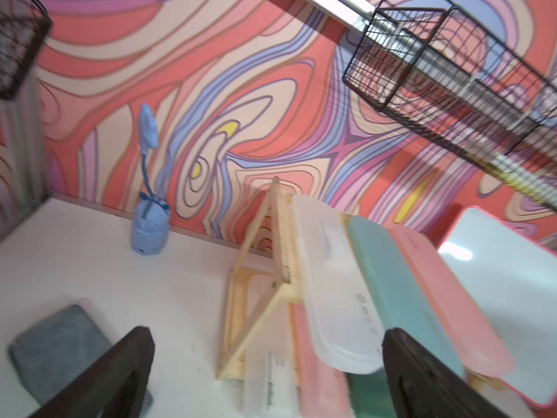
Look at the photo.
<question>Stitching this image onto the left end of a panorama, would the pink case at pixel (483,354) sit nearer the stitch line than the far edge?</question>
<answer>yes</answer>
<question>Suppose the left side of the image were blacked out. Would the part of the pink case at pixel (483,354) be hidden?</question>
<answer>no</answer>
